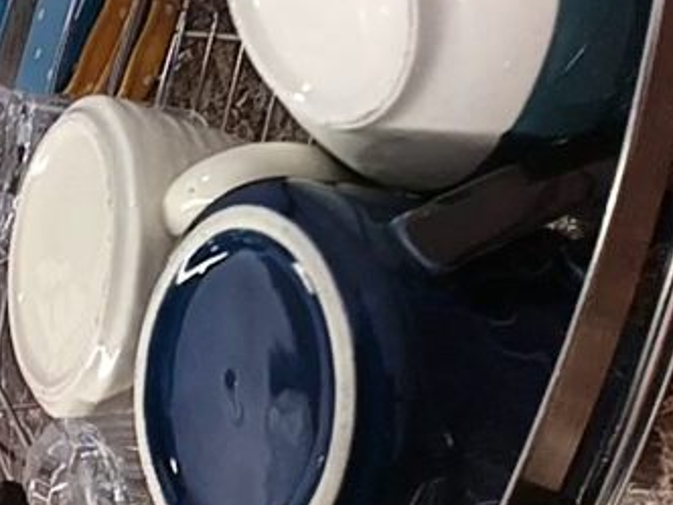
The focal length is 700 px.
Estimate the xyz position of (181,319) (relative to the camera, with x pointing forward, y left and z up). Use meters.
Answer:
(0.140, 0.032, -0.014)

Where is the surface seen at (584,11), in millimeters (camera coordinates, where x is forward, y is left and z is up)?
(104, -41, 38)

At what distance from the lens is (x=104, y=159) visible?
18.3 cm

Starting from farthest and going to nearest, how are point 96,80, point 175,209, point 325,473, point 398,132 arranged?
point 96,80, point 175,209, point 398,132, point 325,473

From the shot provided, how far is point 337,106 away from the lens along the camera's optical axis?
0.12 metres

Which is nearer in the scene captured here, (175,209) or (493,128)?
(493,128)

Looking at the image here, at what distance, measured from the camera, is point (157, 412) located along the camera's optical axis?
141 millimetres

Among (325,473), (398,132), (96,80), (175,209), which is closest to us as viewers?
(325,473)

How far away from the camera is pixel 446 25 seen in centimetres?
10.7

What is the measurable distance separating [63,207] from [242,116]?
149mm

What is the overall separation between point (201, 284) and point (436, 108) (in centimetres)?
5.7

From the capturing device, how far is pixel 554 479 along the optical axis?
9.3cm

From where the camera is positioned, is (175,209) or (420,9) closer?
(420,9)

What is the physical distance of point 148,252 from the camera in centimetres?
17.1

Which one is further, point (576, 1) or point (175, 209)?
point (175, 209)

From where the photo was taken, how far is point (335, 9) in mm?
114

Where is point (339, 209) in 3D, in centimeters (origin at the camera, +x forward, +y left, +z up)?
(11.7, -0.1, 0.7)

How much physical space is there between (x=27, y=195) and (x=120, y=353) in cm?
8.4

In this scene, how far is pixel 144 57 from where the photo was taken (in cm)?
38.6

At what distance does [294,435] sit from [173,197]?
3.23 inches

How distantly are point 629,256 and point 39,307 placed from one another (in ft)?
0.59

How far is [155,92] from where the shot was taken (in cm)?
40.2

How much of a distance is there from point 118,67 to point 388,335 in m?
0.33
